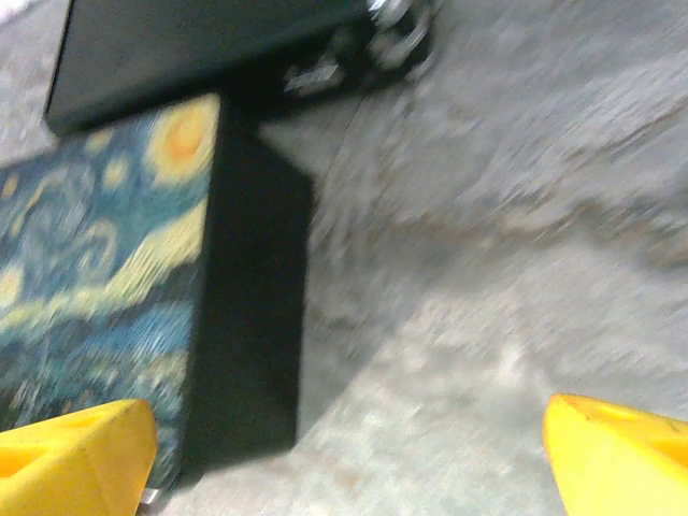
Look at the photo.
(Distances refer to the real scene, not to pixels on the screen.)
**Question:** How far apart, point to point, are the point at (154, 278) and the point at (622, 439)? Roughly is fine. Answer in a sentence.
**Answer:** I'd say 18 centimetres.

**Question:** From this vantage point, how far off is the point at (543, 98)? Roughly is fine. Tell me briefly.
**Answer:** Maybe 21 centimetres.

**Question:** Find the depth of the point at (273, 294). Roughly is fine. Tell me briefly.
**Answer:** About 22 centimetres from the camera.

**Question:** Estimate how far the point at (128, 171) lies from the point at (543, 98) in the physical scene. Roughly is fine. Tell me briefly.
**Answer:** Around 22 centimetres, point to point.

